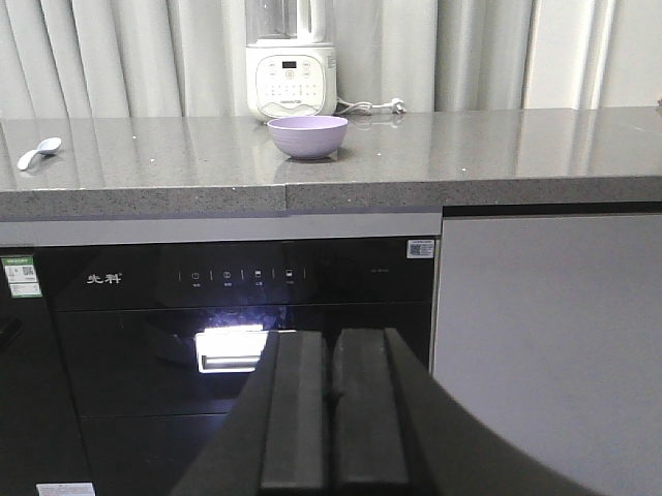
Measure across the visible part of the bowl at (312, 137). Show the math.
True size ~ 11.6 cm
Endpoints: (271, 137), (343, 137)
Size in the image = 343 - 271 = 72 px
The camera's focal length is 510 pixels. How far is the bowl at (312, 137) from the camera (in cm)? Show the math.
Depth = focal length * true size / size in the image = 510 * 11.6 / 72 = 82.2 cm
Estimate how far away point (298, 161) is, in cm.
83.4
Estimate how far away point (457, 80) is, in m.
1.292
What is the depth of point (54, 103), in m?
1.301
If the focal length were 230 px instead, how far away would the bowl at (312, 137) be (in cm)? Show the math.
Depth = focal length * true size / size in the image = 230 * 11.6 / 72 = 37.1 cm
